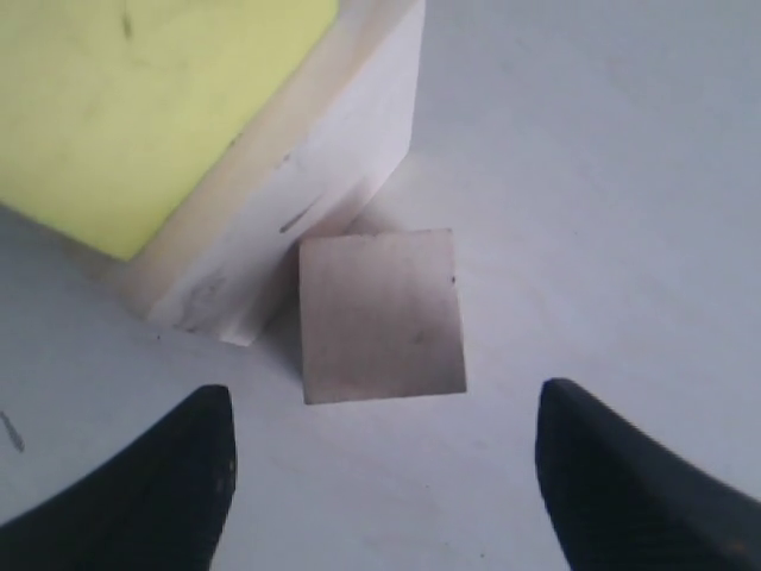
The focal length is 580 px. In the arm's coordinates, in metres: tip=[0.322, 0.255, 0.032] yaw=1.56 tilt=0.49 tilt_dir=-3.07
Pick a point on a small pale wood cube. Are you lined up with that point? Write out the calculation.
Small pale wood cube: pixel (382, 324)
Going straight down, the gripper lands at: (388, 401)
Gap right in the picture ≈ -0.002 m
Gap up in the picture ≈ 0.021 m
Picture right, in the arm's axes = (cos(yaw), sin(yaw)) = (cos(1.56), sin(1.56)) = (0.011, 1.000)
Picture up, in the arm's axes = (-sin(yaw), cos(yaw)) = (-1.000, 0.011)
Move = gap right × picture right + gap up × picture up = -0.002 × (0.011, 1.000) + 0.021 × (-1.000, 0.011) = (-0.021, -0.002) m
New position = tip + move = (0.322, 0.255) + (-0.021, -0.002) = (0.301, 0.253) m
Distance to move = √((-0.021)² + (-0.002)²) = 0.021 m
Lined up (within 0.02 m)? 0.021 ≥ 0.02, so no
